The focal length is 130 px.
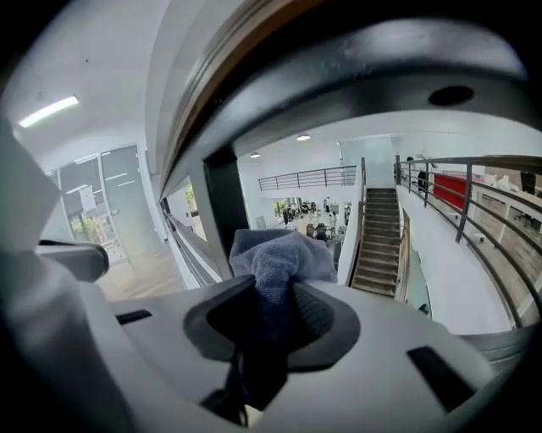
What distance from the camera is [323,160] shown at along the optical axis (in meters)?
6.198

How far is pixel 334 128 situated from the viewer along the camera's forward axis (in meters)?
4.918

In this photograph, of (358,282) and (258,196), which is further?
(258,196)

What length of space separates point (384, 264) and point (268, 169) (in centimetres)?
809.7

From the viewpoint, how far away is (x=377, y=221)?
3.797m

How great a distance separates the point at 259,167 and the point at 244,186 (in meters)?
1.890

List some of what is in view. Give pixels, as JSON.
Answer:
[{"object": "blue cloth", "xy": [275, 263]}]

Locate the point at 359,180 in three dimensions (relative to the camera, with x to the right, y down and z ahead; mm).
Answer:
(3016, -1157, 3769)

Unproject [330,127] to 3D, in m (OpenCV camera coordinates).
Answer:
(2.798, -4.069, 4.968)

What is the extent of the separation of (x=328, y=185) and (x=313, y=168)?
1288mm

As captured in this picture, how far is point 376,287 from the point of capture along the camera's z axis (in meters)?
2.717

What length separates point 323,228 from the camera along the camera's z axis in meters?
6.374

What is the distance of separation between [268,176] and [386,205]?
22.908 ft

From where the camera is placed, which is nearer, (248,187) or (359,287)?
(359,287)

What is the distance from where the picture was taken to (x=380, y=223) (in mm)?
3673

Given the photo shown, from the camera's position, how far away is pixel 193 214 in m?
6.724

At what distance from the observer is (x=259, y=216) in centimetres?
962.7

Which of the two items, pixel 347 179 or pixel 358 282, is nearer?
pixel 358 282
